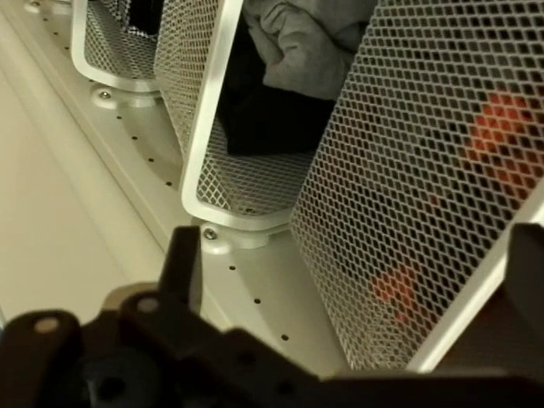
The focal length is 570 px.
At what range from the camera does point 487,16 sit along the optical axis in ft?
0.707

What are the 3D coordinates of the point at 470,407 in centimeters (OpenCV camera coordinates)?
(3.1, 3.1, 9.1)

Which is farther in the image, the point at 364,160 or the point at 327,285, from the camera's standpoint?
the point at 327,285

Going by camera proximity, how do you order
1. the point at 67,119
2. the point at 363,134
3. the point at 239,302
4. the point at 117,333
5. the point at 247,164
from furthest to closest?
the point at 67,119 > the point at 247,164 > the point at 239,302 > the point at 363,134 > the point at 117,333

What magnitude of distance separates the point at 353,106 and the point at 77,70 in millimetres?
298

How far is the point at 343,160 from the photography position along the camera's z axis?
1.004 feet

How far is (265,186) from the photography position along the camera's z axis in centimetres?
43.4

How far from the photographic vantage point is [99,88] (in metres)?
0.516

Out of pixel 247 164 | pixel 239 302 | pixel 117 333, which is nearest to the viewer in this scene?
pixel 117 333

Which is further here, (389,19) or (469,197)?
(389,19)

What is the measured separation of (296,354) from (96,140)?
24.5 centimetres

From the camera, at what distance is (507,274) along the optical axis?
16.4 cm

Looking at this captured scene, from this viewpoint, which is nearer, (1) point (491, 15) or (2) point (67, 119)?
(1) point (491, 15)

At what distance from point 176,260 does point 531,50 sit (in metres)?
0.145

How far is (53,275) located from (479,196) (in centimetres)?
28.0

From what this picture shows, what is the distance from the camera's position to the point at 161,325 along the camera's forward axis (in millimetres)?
108

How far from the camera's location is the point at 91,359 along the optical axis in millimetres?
110

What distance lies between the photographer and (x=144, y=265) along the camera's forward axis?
402 millimetres

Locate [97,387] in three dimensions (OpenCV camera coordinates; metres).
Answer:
(-0.035, 0.037, 0.114)

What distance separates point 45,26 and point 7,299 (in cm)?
34.4

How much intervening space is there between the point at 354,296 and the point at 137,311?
213 millimetres

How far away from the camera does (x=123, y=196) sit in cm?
44.2

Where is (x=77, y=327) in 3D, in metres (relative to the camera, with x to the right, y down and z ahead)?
(-0.037, 0.023, 0.107)
